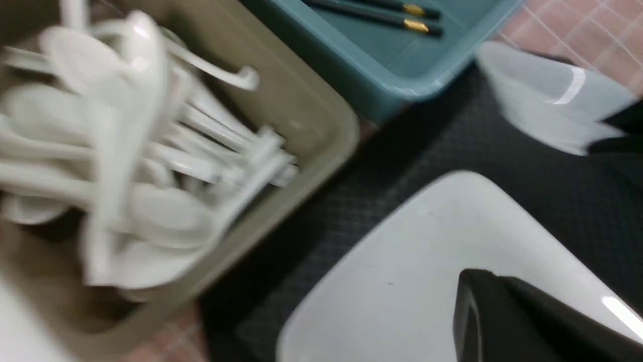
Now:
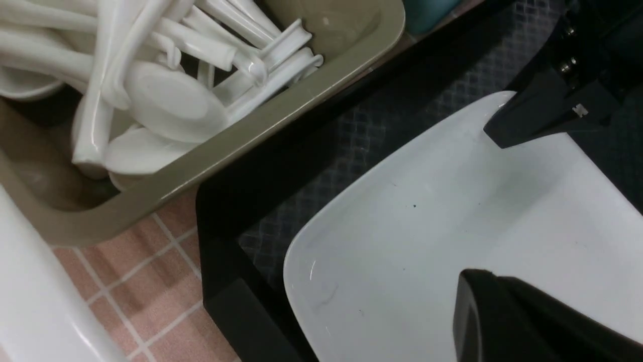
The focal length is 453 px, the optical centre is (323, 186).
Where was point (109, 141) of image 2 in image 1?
[118, 259]
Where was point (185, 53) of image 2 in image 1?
[173, 170]
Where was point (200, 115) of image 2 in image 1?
[192, 225]
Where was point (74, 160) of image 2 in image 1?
[88, 282]
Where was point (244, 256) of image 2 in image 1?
[239, 345]
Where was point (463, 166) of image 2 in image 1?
[430, 240]
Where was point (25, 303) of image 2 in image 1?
out of view
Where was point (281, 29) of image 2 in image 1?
[255, 131]
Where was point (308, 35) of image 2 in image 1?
[281, 139]
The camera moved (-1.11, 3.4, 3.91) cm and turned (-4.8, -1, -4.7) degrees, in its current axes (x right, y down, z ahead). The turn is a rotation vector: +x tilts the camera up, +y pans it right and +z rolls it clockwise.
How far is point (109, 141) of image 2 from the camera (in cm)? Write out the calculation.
In image 1: (118, 259)
Lens distortion: small
With the camera's turn undone = (118, 259) rotated by (4.8, 1, 4.7) degrees = (125, 204)
Disparity in y = 204 - 141 = 63 px
Pixels from centre = 204 - 186 = 18 px
Depth = (focal length * move down - pixels from centre * move ahead) / disparity = (453 * 3.4 - 18 * 3.91) / 63 = (1540.2 - 70.38) / 63 = 1469.82 / 63 = 23.3 cm
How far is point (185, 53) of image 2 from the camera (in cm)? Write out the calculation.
In image 1: (173, 170)
Lens distortion: small
With the camera's turn undone = (173, 170) rotated by (4.8, 1, 4.7) degrees = (184, 120)
Disparity in y = 120 - 53 = 67 px
Pixels from centre = 120 - 186 = -66 px
Depth = (focal length * move down - pixels from centre * move ahead) / disparity = (453 * 3.4 - (-66) * 3.91) / 67 = (1540.2 - (-258.06)) / 67 = 1798.26 / 67 = 26.8 cm
